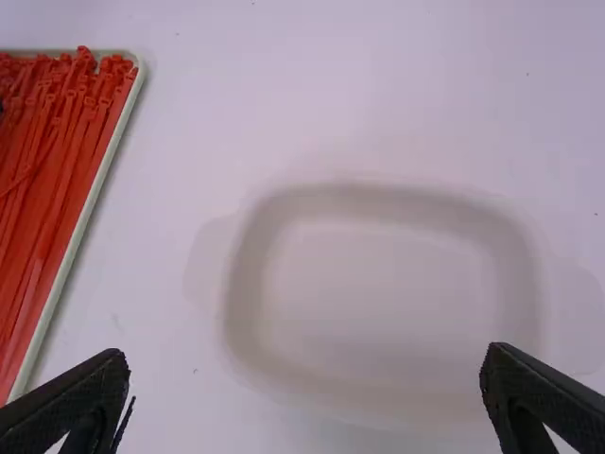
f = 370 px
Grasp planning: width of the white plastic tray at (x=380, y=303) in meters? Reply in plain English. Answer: The white plastic tray at (x=380, y=303) has a width of 0.211 metres.
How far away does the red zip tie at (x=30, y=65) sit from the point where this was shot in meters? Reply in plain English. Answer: In this image, the depth of the red zip tie at (x=30, y=65) is roughly 0.377 metres.
